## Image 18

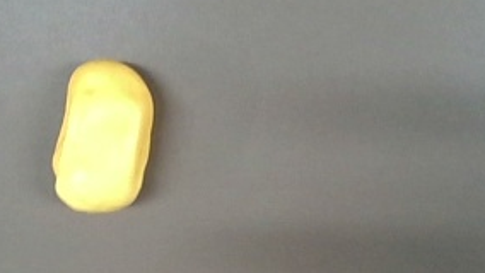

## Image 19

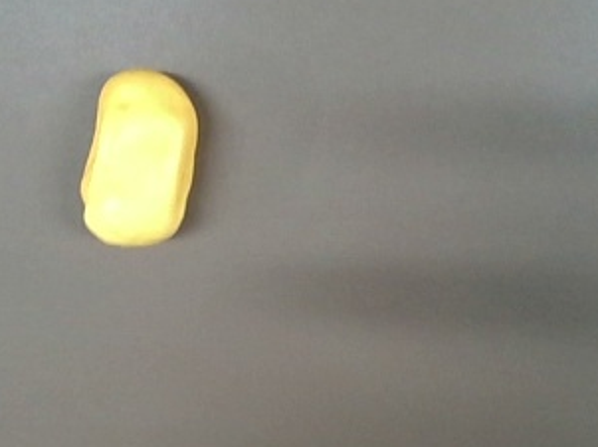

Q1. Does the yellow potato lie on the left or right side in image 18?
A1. left

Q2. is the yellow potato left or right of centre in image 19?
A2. left

